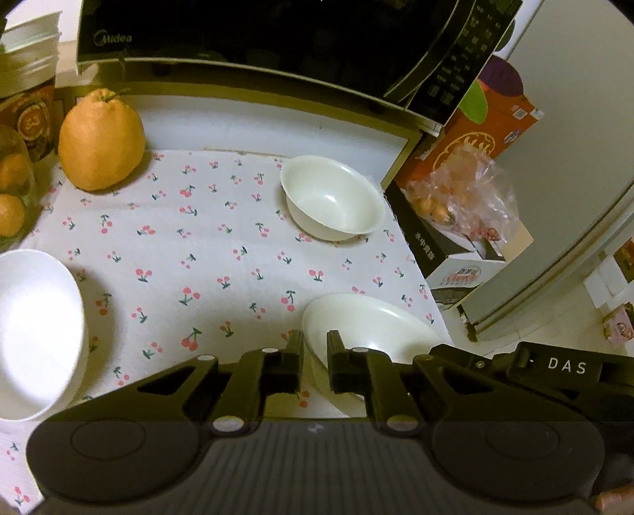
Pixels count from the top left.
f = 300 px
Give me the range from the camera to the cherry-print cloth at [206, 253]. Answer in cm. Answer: 23.4 cm.
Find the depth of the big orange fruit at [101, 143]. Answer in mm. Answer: 181 mm.
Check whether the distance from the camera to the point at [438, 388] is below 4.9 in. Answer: Yes.
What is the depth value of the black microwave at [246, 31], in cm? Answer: 18.9 cm.
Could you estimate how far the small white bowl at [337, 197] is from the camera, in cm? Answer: 32.6 cm.
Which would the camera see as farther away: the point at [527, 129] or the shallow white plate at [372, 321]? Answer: The point at [527, 129].
